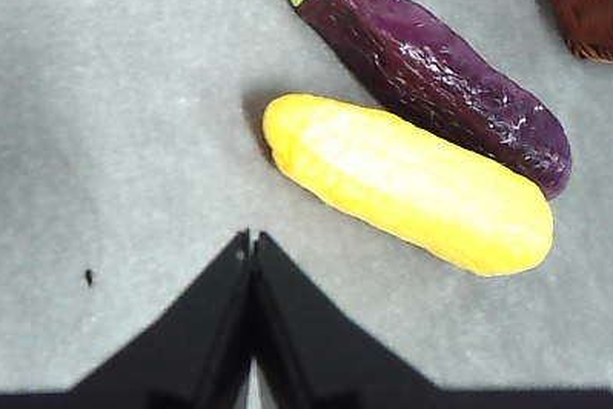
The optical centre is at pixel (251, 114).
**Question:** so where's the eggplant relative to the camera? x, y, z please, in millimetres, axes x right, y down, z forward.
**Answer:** [64, -18, 267]

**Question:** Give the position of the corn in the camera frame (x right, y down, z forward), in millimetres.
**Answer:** [46, 19, 238]

